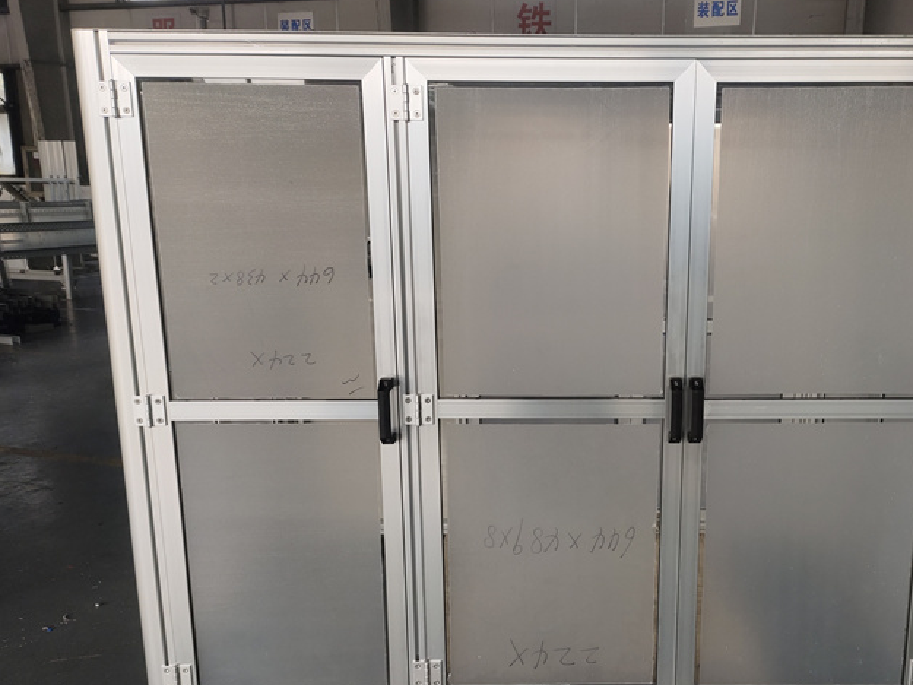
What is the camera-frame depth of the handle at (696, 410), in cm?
168.4
